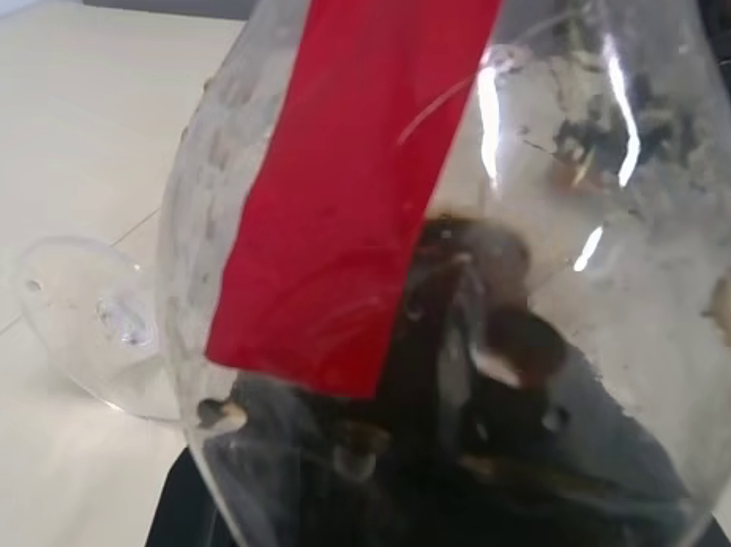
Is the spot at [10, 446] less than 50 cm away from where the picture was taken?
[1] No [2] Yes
2
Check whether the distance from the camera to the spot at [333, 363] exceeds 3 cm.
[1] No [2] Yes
2
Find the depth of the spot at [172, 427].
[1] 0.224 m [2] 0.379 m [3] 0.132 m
1
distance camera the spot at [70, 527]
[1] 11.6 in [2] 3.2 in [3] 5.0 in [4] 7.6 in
4
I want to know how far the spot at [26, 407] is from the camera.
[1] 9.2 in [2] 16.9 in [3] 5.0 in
1
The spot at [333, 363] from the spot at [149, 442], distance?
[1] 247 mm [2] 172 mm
2
